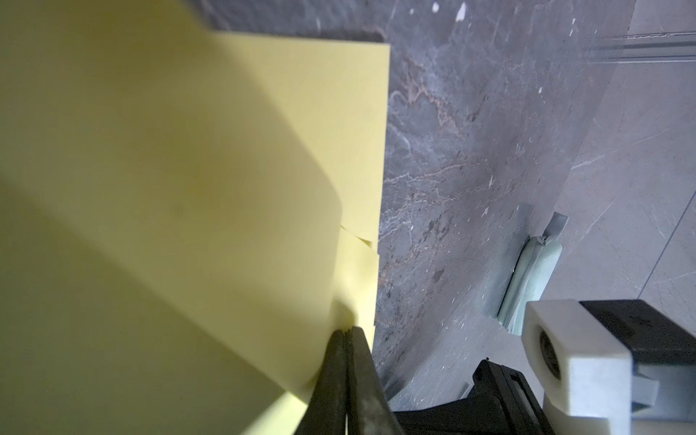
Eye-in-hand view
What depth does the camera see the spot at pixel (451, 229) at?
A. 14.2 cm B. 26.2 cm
A. 14.2 cm
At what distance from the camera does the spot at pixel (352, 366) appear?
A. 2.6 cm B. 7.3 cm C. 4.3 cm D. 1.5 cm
B. 7.3 cm
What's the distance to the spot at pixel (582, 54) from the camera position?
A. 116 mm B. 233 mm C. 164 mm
B. 233 mm
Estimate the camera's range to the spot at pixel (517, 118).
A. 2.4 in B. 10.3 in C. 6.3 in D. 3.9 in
C. 6.3 in
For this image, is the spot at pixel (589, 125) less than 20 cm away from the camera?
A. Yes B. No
B. No
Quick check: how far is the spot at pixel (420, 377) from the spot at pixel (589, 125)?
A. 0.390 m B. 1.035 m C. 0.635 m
C. 0.635 m
